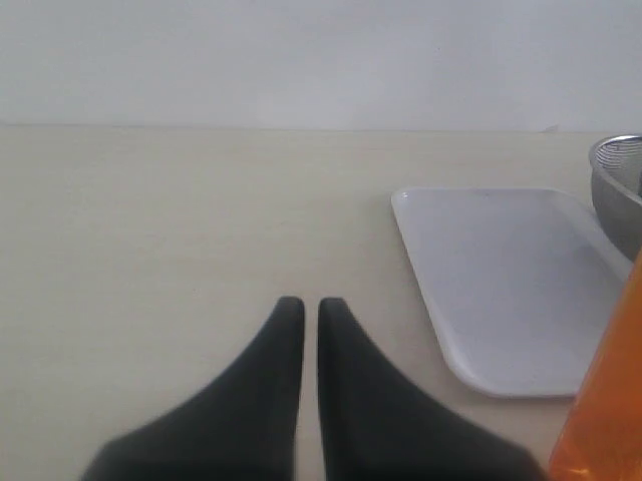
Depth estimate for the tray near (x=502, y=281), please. 17.2 inches
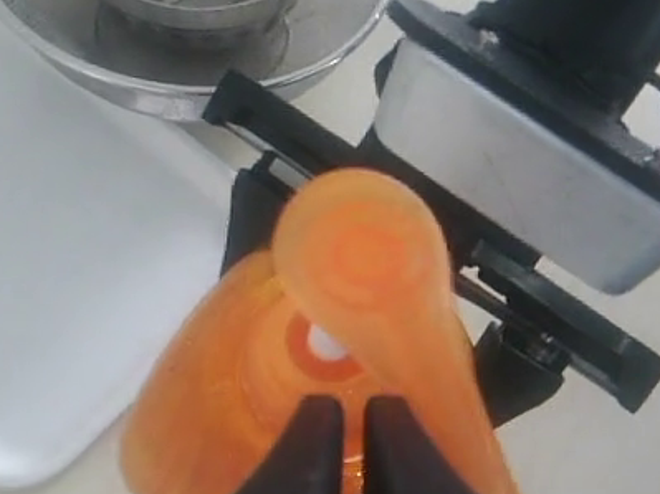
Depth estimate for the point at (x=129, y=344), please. 17.0 inches
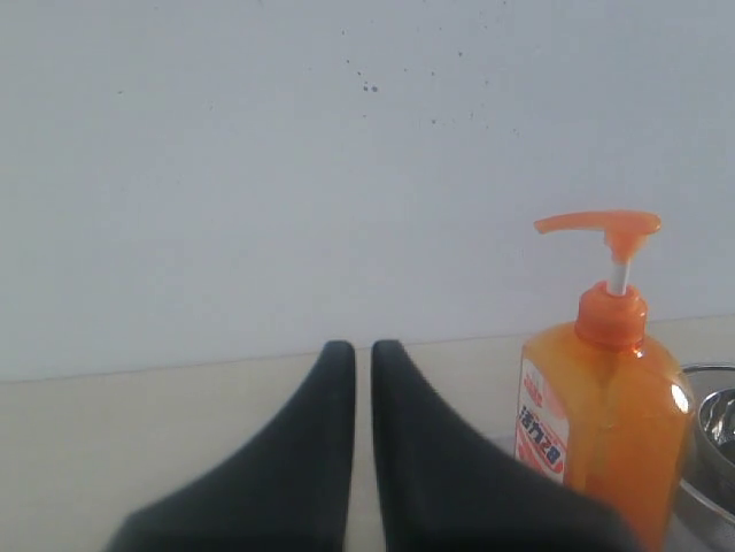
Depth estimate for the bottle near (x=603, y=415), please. 12.3 inches
